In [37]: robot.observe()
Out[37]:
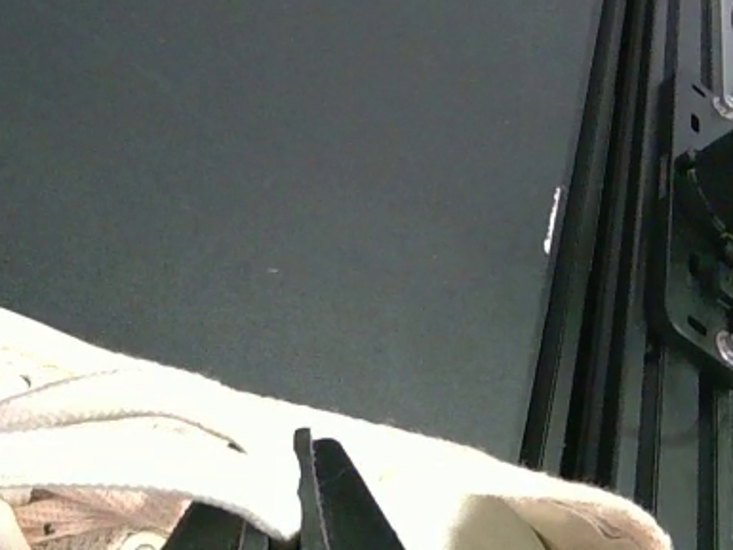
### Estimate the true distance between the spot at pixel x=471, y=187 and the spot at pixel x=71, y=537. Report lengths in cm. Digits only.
23.3

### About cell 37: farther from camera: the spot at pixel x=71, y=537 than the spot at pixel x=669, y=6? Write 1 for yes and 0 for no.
0

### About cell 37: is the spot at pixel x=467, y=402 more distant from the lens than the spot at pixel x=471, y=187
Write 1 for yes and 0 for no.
0

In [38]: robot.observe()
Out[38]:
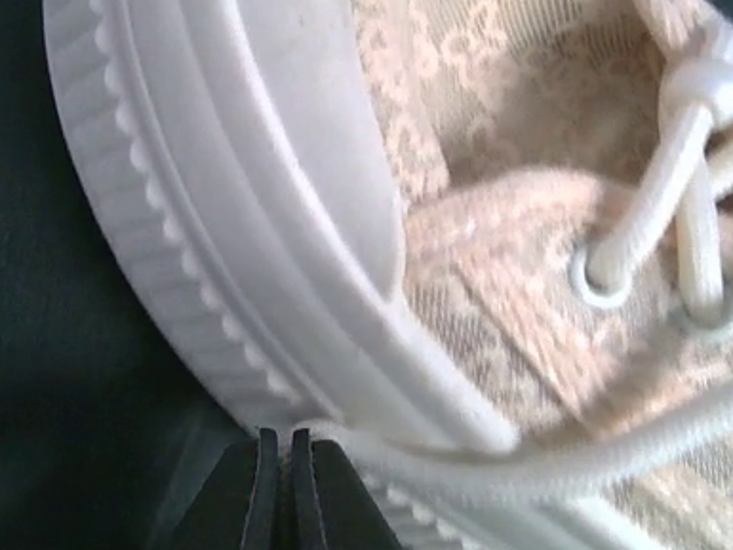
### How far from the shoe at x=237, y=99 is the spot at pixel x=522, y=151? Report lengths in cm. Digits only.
4.8

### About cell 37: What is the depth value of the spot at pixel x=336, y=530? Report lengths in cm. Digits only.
6.8

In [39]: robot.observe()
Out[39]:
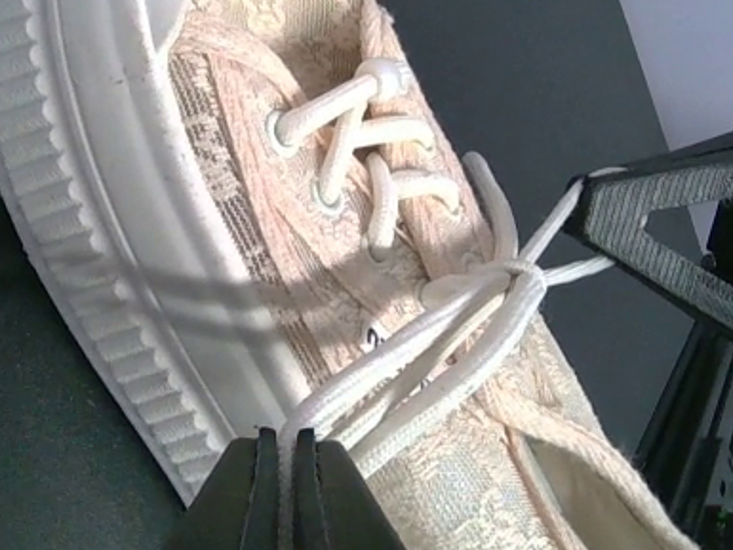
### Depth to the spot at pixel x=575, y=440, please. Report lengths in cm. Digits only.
16.1

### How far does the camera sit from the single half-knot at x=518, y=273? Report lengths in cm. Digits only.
14.5

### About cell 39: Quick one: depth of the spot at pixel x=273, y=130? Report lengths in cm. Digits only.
14.1

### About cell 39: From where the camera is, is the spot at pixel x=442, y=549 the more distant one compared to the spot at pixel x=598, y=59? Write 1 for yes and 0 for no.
0

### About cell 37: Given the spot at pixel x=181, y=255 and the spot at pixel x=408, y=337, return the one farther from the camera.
spot at pixel x=408, y=337

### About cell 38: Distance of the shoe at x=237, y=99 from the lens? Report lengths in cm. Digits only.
8.0

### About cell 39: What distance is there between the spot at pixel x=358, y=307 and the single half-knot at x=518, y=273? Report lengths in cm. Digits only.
3.1

